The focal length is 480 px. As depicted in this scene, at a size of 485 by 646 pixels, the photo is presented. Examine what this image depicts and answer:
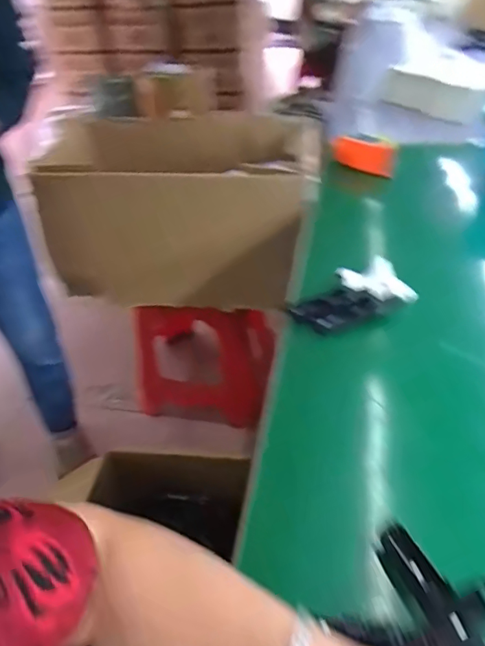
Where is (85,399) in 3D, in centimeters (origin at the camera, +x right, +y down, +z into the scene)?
(-53.9, 25.9, 163.2)

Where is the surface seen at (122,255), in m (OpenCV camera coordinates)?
(-0.324, -0.182, 1.278)

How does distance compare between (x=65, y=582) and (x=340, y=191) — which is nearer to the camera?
(x=65, y=582)

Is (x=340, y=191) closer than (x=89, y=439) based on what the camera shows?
Yes

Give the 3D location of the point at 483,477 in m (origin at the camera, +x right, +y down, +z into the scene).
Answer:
(0.291, 0.186, 0.578)

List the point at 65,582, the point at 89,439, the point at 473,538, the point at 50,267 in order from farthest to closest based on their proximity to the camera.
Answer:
the point at 89,439 > the point at 50,267 > the point at 473,538 > the point at 65,582

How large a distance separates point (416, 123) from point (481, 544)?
133.7 cm

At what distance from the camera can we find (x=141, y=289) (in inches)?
53.01

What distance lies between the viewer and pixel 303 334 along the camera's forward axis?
65.7 centimetres

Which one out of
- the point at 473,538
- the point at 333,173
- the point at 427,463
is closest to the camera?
the point at 473,538

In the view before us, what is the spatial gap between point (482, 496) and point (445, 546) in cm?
7.4

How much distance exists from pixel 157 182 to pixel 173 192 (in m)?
0.041

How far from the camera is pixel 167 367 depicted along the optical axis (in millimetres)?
1857

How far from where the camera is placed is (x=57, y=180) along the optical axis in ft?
3.506

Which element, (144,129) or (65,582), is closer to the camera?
(65,582)

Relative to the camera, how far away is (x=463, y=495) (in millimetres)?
582

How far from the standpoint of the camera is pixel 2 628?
0.692 feet

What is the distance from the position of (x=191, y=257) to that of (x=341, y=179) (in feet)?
1.392

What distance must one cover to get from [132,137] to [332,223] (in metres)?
0.568

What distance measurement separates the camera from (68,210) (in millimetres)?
1149

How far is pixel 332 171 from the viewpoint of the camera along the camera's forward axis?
3.745ft

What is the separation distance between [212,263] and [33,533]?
40.53 inches

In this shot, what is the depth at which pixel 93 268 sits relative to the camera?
1.306 meters
